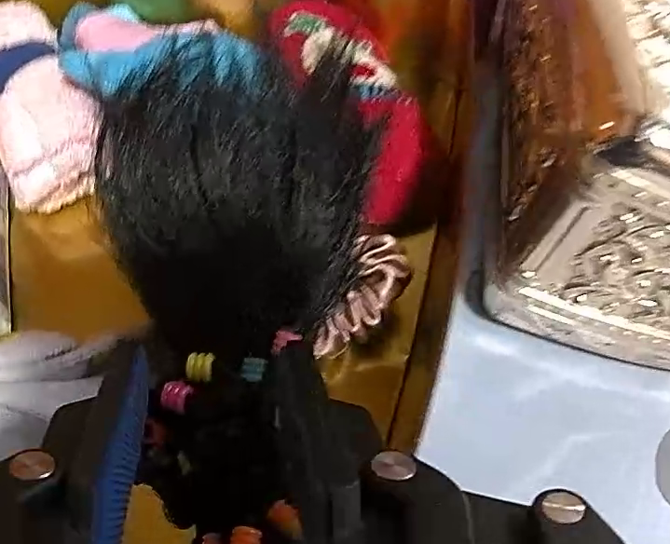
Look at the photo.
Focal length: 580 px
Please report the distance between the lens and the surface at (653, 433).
6.9 in

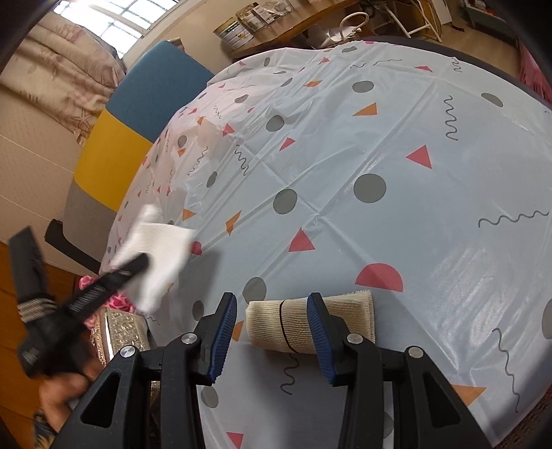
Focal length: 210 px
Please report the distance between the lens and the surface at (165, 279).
7.6 in

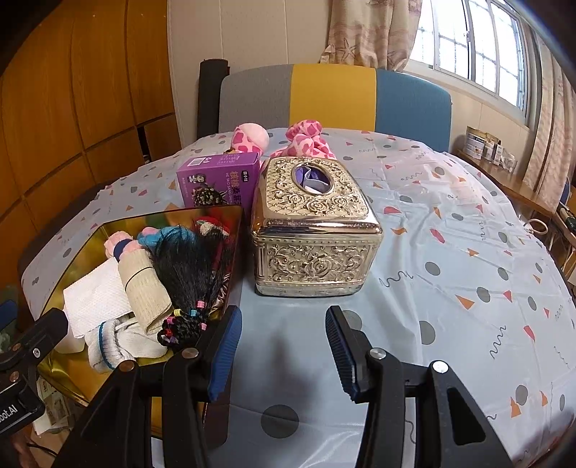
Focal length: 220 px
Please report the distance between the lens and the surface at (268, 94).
32.7 in

